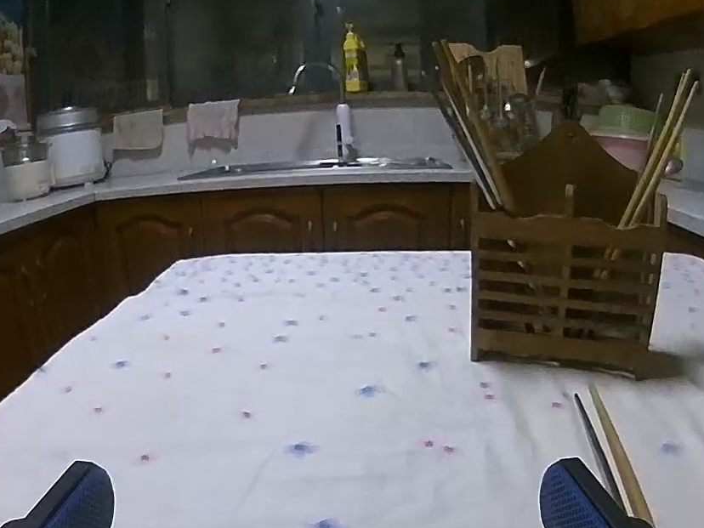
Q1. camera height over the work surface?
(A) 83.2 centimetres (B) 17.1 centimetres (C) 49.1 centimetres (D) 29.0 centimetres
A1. (B) 17.1 centimetres

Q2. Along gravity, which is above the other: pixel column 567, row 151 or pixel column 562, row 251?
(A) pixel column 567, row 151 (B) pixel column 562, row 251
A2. (A) pixel column 567, row 151

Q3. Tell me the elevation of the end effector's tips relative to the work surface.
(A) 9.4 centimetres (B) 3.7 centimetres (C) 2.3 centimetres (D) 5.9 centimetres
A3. (A) 9.4 centimetres

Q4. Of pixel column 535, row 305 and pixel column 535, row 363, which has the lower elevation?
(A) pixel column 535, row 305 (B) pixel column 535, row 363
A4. (B) pixel column 535, row 363

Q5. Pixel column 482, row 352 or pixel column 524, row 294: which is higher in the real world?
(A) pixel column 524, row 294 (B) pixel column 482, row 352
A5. (A) pixel column 524, row 294

